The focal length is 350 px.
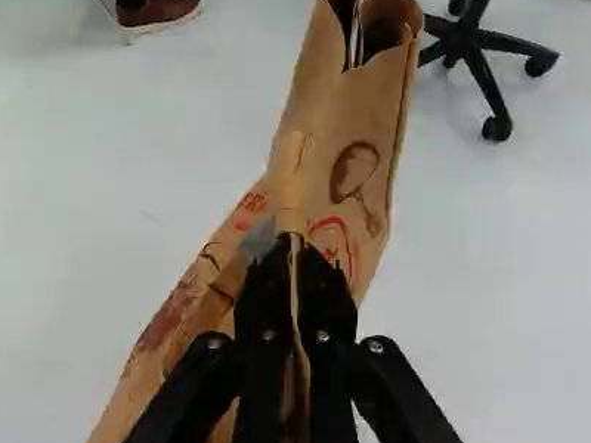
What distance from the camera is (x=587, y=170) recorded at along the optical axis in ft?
3.332

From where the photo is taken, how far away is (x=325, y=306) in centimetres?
14.9

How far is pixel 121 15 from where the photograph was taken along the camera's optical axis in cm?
113.7

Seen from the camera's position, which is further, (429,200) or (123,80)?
(123,80)

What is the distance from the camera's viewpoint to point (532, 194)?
38.55 inches

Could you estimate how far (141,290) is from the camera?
33.40 inches

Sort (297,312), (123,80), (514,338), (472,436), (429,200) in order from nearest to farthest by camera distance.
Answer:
(297,312) < (472,436) < (514,338) < (429,200) < (123,80)

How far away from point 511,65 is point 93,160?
1407 millimetres

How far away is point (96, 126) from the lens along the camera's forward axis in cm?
104.8

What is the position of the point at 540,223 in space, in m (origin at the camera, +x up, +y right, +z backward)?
(-0.004, 0.656, -0.942)

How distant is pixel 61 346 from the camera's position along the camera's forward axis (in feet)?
2.602

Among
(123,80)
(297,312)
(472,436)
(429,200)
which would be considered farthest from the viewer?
(123,80)

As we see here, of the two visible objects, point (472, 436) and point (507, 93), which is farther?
point (507, 93)

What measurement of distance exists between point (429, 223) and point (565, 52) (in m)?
0.929

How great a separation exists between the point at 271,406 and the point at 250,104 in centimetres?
108.5

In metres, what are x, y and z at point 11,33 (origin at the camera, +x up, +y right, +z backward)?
(0.693, -1.046, -1.218)

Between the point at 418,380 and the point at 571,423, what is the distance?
0.917 meters

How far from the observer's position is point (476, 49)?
39.58 inches

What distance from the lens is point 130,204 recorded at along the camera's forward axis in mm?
940

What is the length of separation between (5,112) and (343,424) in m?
1.393

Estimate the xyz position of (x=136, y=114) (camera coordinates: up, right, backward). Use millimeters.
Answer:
(337, -496, -1070)

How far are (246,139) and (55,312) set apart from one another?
2.127 ft

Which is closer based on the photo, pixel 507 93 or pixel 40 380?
pixel 40 380
